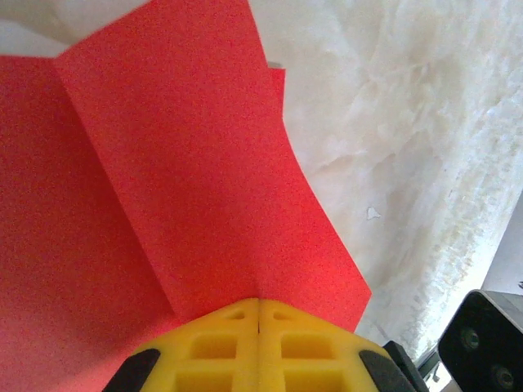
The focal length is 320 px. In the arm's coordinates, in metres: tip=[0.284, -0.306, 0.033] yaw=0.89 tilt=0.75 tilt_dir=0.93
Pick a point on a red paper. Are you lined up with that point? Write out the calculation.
Red paper: pixel (163, 204)
Spot straight below the gripper: (239, 300)
Offset right in the picture ≈ -0.018 m
Offset up in the picture ≈ 0.036 m
Picture right, in the arm's axes = (cos(yaw), sin(yaw)) = (cos(0.89), sin(0.89)) = (0.629, 0.777)
Picture up, in the arm's axes = (-sin(yaw), cos(yaw)) = (-0.777, 0.629)
Move = offset right × picture right + offset up × picture up = -0.018 × (0.629, 0.777) + 0.036 × (-0.777, 0.629) = (-0.039, 0.009) m
New position = tip + move = (0.284, -0.306) + (-0.039, 0.009) = (0.245, -0.297) m
Length of the move = √((-0.039)² + 0.009²) = 0.040 m
Lined up (within 0.02 m)? 0.040 ≥ 0.02, so no
